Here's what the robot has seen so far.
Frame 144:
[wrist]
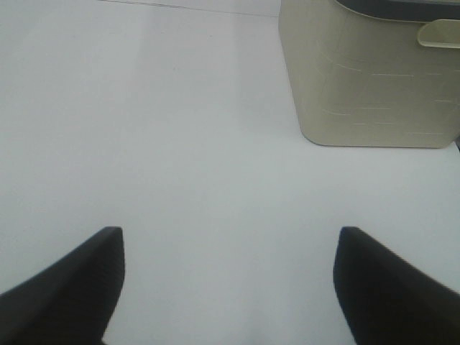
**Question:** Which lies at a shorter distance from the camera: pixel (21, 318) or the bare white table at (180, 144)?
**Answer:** pixel (21, 318)

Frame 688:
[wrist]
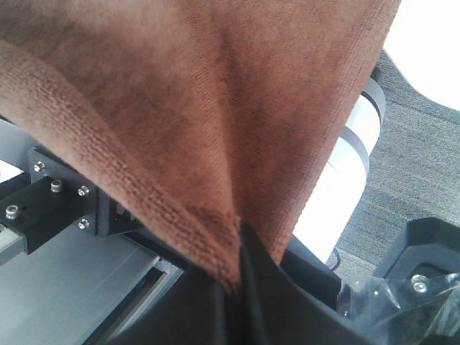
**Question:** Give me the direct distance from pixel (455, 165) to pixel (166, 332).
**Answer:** 1.041 metres

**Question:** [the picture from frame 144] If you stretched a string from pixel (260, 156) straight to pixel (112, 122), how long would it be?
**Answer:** 0.199 metres

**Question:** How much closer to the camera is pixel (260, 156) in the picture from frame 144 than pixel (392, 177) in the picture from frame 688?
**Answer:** 0.554 metres

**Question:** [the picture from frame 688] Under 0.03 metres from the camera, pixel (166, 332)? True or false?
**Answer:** false

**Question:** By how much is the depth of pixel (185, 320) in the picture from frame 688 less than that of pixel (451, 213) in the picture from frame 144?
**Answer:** 0.336 metres

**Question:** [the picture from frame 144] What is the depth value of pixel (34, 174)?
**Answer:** 0.405 metres

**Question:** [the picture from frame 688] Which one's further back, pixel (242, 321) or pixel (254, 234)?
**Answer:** pixel (254, 234)

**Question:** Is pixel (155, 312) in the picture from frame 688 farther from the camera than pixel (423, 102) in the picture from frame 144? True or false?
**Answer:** false

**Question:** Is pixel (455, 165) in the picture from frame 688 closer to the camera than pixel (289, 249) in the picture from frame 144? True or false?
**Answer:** false

